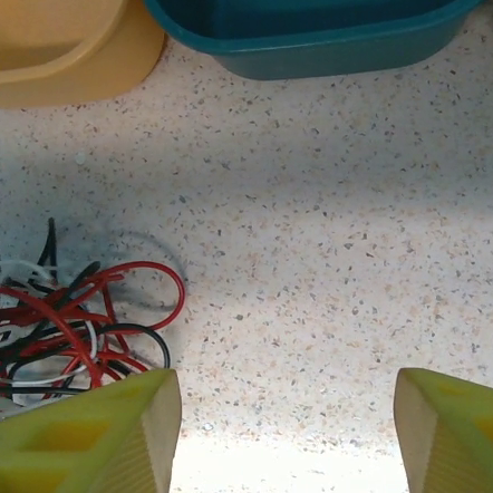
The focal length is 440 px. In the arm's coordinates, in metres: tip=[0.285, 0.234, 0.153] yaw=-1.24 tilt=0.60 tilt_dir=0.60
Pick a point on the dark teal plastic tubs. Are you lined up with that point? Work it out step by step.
Dark teal plastic tubs: pixel (346, 52)
Going straight down, the gripper lands at: (334, 326)
Offset right in the picture ~ 0.012 m
Offset up in the picture ~ 0.125 m
Picture right, in the arm's axes = (cos(yaw), sin(yaw)) = (cos(-1.24), sin(-1.24)) = (0.325, -0.946)
Picture up, in the arm's axes = (-sin(yaw), cos(yaw)) = (0.946, 0.325)
Move = offset right * picture right + offset up * picture up = 0.012 * (0.325, -0.946) + 0.125 * (0.946, 0.325) = (0.122, 0.029) m
Goal = tip + move = (0.285, 0.234) + (0.122, 0.029) = (0.407, 0.263) m
Length of the move = sqrt(0.122**2 + 0.029**2) = 0.125 m
Lined up (within 0.02 m)? 0.125 >= 0.02, so no
